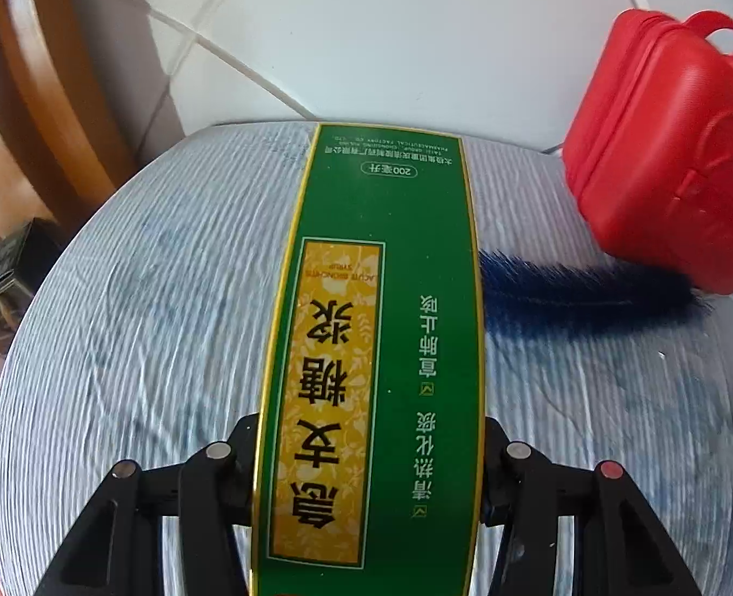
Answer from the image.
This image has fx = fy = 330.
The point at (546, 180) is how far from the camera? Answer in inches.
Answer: 11.4 inches
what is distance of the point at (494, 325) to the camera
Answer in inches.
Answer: 8.1 inches
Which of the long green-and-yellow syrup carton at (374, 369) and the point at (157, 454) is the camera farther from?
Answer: the point at (157, 454)
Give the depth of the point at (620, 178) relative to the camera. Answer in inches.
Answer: 7.0 inches
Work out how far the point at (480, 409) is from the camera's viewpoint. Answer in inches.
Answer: 3.0 inches
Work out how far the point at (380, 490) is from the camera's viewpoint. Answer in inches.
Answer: 2.6 inches
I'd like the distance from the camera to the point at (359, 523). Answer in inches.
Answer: 2.5 inches
